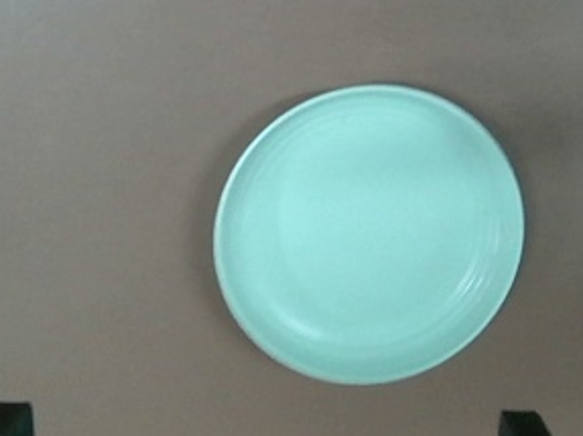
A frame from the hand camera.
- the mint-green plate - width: 20 cm
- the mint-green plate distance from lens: 52 cm
